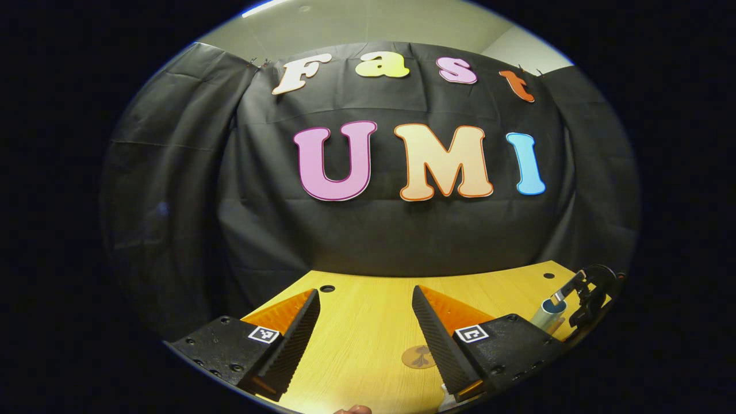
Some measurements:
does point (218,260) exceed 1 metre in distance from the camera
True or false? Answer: false
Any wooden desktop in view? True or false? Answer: true
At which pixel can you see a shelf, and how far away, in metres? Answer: not in frame
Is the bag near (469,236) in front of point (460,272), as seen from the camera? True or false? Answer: no bag in view
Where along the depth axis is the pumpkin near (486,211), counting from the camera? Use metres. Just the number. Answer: not in the image
